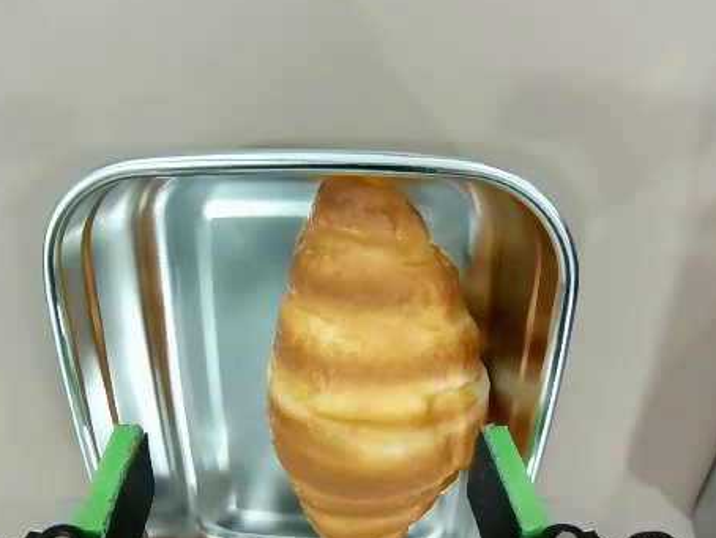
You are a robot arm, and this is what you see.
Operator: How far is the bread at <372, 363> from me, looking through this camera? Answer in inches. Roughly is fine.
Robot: 6 in
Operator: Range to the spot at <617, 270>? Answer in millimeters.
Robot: 183 mm
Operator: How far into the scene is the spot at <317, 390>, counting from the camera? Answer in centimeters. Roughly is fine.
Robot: 15 cm
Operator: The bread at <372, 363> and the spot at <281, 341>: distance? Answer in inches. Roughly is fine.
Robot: 1 in
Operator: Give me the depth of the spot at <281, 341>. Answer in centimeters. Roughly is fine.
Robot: 16 cm
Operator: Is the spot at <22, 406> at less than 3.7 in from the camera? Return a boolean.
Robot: false
